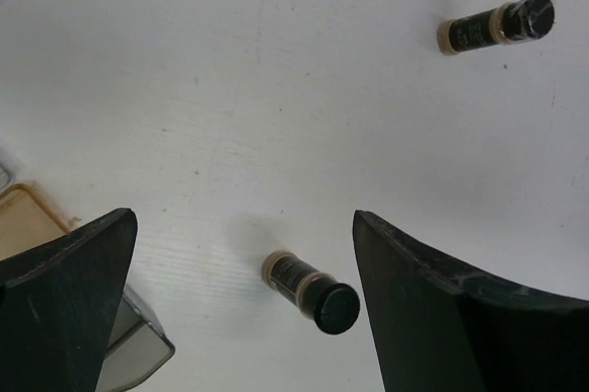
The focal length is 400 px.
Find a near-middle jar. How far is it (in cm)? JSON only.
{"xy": [311, 292], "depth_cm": 31.4}
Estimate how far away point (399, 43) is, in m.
0.437
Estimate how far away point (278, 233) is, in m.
0.397
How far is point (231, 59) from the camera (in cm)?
36.2
